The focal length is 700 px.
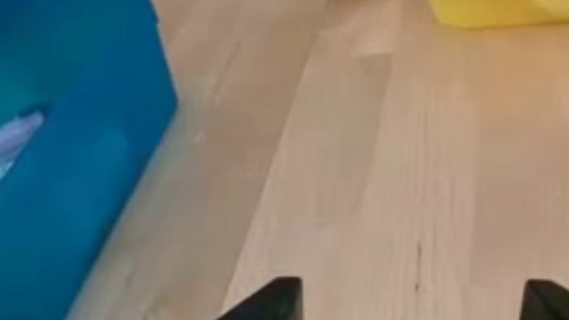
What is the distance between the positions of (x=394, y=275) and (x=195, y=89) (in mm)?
181

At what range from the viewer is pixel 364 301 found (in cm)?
25.5

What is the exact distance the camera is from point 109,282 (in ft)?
0.991

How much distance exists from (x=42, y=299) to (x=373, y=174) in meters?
0.143

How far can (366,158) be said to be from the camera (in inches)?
12.33

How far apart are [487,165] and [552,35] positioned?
9.7 centimetres

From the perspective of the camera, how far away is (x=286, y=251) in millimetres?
286

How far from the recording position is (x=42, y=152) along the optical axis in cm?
27.6

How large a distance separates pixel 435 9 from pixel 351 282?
0.562 feet

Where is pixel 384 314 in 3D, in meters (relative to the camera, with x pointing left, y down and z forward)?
(-0.036, 0.056, 0.249)

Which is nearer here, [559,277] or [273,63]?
[559,277]

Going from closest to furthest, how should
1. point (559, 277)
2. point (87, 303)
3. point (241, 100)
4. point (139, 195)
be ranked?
point (559, 277) → point (87, 303) → point (139, 195) → point (241, 100)

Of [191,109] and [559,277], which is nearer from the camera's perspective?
[559,277]

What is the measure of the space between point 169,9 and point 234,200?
0.202 metres

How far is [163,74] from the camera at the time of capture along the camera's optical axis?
366 mm

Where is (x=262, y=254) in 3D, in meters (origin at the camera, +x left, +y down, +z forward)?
(0.008, 0.039, 0.288)

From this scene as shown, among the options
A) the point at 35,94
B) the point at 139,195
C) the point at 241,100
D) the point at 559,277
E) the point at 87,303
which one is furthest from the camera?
the point at 35,94

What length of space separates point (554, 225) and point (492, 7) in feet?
0.463

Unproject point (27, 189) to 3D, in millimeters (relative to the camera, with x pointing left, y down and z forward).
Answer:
(94, 11, 268)

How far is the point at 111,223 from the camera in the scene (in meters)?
0.322

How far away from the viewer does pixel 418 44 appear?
36.7 cm

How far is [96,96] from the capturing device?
0.309 meters
